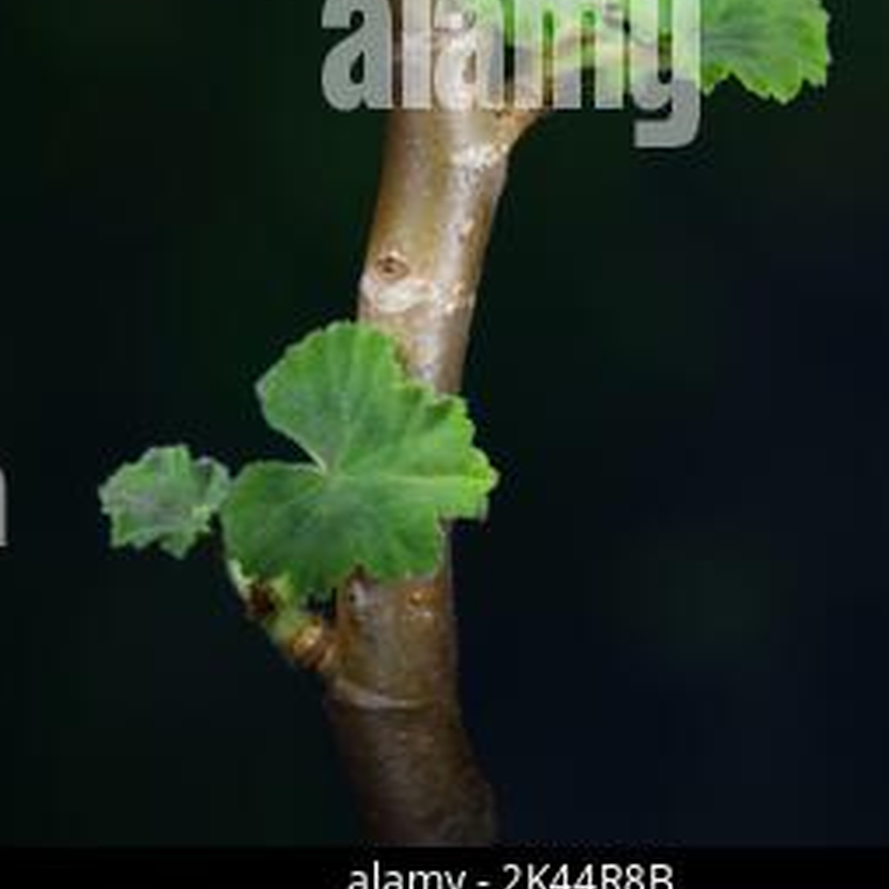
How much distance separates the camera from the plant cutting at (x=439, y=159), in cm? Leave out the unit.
42.3

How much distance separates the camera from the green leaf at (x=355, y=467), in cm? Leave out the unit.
40.8

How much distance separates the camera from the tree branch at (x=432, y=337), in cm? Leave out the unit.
42.3

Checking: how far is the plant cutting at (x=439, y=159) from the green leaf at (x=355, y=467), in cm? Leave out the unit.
3.9

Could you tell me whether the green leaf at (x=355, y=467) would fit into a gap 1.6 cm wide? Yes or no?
no

